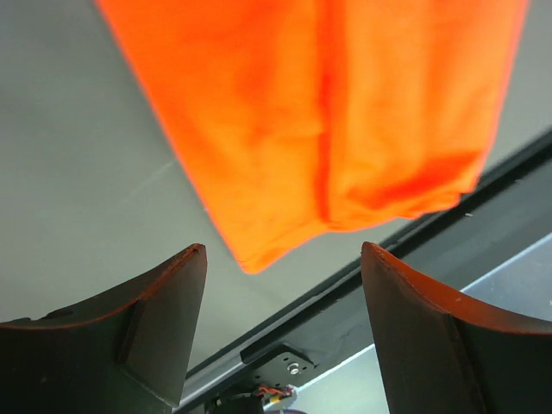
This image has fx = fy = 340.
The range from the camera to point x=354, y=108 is 194 mm.
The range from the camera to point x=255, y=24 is 162 mm.
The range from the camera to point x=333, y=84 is 185 mm.
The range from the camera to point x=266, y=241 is 248 mm.
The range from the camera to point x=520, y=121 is 262 mm.
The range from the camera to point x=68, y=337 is 56 mm.
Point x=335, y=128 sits 200 mm from the camera.
